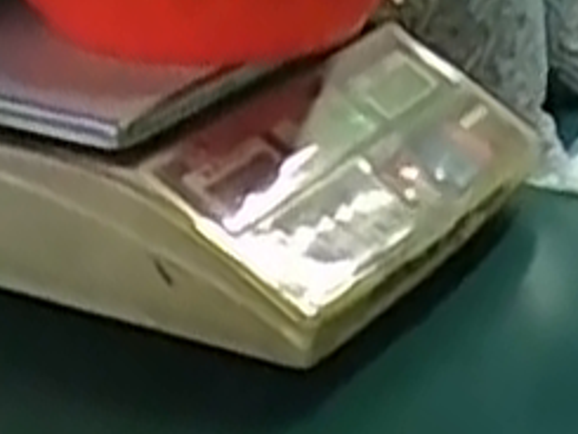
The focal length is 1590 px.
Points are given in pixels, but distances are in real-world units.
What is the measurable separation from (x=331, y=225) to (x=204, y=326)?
75 mm

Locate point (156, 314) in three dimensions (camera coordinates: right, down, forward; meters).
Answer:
(-0.056, 0.041, 0.677)

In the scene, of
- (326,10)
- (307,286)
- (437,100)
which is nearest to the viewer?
(307,286)

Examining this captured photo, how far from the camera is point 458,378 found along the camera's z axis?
26.16 inches

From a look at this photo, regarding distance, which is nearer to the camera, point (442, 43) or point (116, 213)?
point (116, 213)

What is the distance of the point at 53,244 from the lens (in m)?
0.695

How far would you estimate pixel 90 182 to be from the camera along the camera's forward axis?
0.682m

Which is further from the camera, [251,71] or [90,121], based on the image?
[251,71]

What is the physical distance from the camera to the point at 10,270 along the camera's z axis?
0.710m

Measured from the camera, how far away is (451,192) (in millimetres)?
767

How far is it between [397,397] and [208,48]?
18.7 cm

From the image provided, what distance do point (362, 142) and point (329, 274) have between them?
0.119 meters

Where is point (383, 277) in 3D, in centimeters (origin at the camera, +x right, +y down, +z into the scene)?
(4.1, 2.6, 69.3)

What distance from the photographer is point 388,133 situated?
30.82 inches

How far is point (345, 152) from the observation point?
0.768m

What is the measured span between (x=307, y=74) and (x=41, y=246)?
0.596 ft

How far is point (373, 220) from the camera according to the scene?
722 millimetres

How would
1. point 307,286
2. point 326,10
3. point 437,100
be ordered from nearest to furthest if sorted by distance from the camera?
1. point 307,286
2. point 326,10
3. point 437,100

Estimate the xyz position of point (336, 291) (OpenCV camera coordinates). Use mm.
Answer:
(20, 31, 669)

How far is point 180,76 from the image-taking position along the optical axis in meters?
0.705

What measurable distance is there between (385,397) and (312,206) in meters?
0.095

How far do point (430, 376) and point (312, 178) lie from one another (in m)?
0.106
